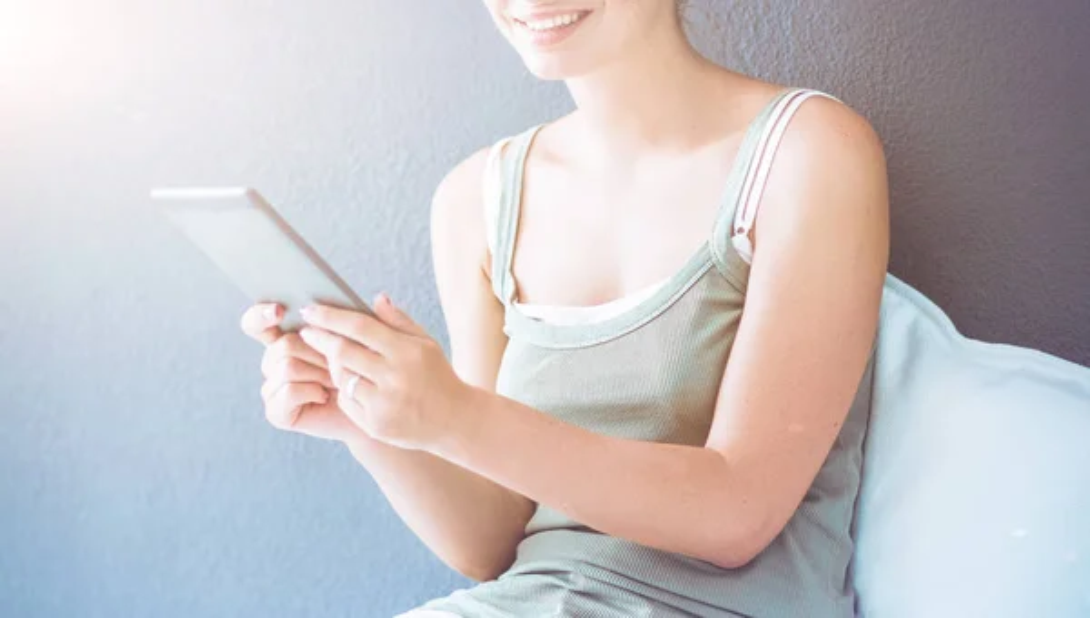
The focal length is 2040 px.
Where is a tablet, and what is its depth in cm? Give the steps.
Location: (257, 249)
Endpoints: (158, 188), (373, 313)
Size in pixels = sqrt((373 - 158)^2 + (313 - 188)^2) = 249 px
True size ≈ 19.0 cm
Distance from the camera = focal length * true size / size in pixels = 2040 * 19.0 / 249 = 155.7 cm
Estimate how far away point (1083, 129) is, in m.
1.954
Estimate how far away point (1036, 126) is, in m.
1.970
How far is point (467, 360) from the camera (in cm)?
199.5
